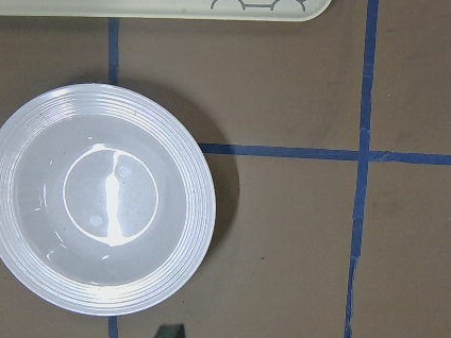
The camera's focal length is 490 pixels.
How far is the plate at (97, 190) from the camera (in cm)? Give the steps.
Real span ≈ 22.4 cm
Edge pixels: (98, 84), (98, 315)
Span in the image = 315 − 84 = 231 px
Distance = focal length × real span / span in the image = 490 × 22.4 / 231 = 47.5 cm
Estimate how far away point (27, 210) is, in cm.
47.6
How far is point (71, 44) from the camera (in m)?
0.47
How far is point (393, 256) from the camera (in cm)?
49.5
